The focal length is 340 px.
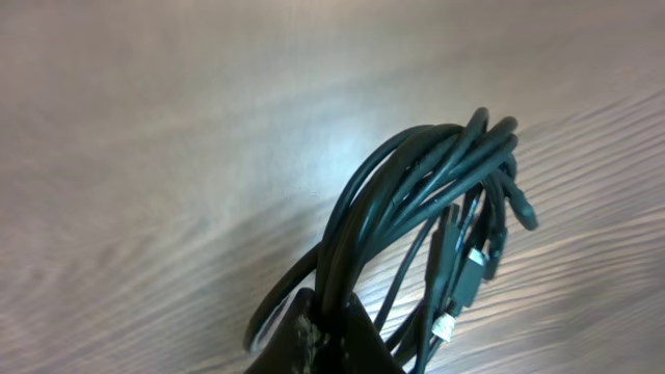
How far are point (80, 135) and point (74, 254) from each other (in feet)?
0.36

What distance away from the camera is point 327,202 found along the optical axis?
0.33 metres

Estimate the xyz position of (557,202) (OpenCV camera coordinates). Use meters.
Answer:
(0.233, 0.015, 0.349)

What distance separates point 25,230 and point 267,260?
0.21 m

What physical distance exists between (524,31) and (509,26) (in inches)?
0.69

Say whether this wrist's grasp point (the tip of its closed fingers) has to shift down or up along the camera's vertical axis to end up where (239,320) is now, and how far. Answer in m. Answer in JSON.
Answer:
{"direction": "down", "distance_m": 0.086}

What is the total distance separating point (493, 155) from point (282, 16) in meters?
0.31

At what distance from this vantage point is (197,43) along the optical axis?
334 millimetres

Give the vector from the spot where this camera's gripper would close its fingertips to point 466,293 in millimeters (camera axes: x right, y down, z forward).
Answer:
(59, 13, 53)

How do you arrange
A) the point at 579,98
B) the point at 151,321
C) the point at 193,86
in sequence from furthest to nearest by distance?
1. the point at 579,98
2. the point at 193,86
3. the point at 151,321

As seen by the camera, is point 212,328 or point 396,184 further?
point 212,328

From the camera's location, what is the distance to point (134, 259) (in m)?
0.30

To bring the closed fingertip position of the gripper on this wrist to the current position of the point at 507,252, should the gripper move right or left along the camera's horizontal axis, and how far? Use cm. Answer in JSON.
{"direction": "right", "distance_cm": 17.5}

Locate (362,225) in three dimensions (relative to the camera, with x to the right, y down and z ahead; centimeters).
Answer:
(0.7, 0.9, 8.3)

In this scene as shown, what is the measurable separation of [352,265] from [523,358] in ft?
1.10

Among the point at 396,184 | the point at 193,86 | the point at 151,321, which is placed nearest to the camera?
the point at 396,184

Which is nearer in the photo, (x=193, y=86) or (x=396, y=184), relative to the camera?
(x=396, y=184)

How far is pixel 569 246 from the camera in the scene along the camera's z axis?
344 millimetres

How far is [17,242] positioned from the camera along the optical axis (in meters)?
0.29

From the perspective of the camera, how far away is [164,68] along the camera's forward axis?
32.7 cm

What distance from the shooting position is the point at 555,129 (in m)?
0.36

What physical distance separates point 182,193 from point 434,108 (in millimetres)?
263

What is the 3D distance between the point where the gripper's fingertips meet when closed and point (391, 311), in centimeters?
24.3

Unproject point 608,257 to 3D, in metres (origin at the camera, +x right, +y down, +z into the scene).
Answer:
(0.285, 0.072, 0.346)

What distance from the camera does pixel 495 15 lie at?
371mm

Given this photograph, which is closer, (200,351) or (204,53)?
(200,351)

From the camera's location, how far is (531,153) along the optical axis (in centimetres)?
35.3
